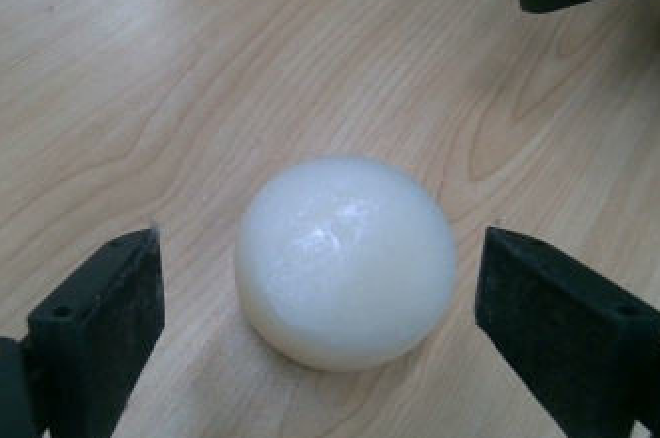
### how wide the smooth white round soap bar is? A rough figure will do.
I'd say 63 mm.

### i need the depth for the smooth white round soap bar
A rough figure will do.
118 mm.

